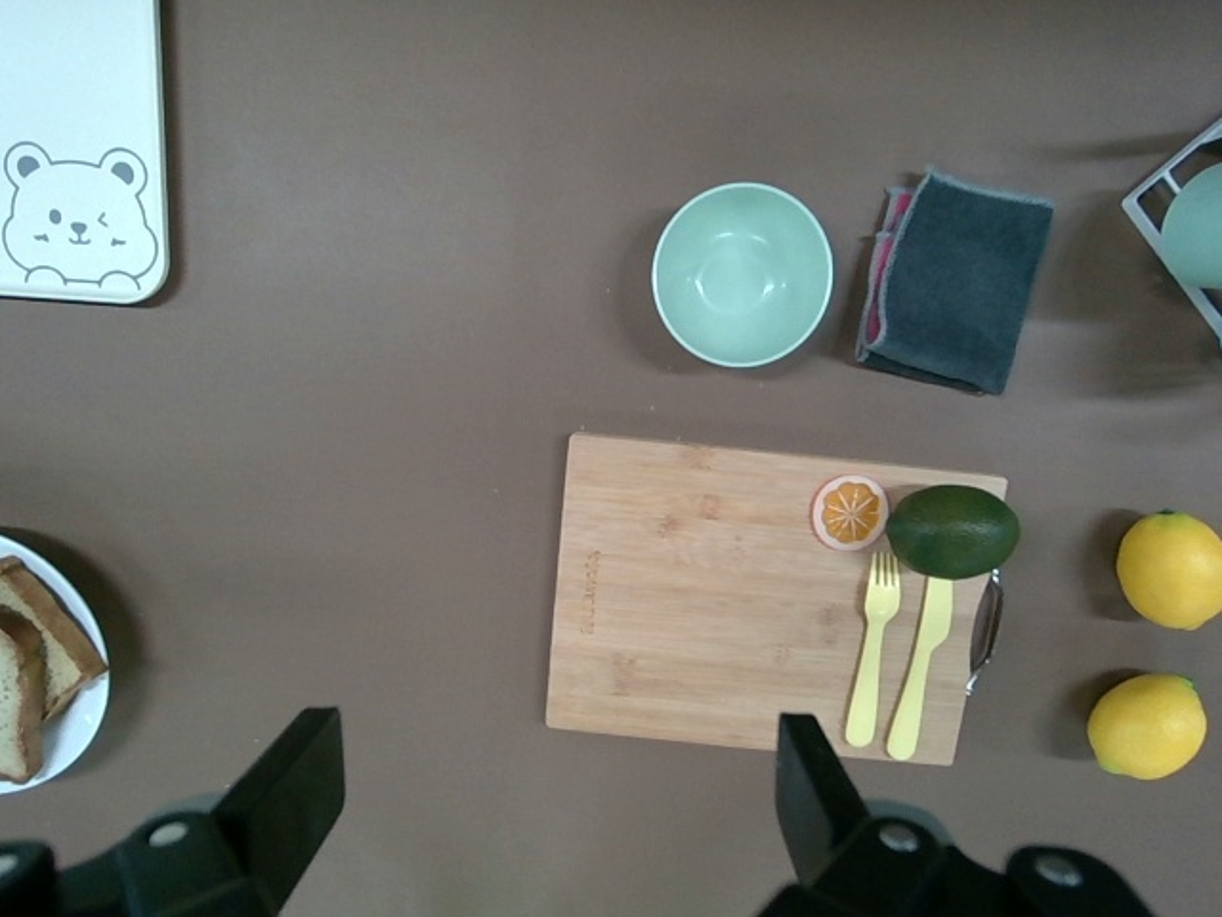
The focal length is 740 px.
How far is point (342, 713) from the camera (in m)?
0.609
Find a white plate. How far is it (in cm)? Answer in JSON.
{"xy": [69, 734], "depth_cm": 58.6}
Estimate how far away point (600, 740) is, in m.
0.606
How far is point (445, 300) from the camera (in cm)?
55.2
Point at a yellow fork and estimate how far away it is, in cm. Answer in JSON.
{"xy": [884, 568], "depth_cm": 55.4}
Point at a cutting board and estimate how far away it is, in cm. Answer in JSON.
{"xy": [707, 619], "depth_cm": 57.2}
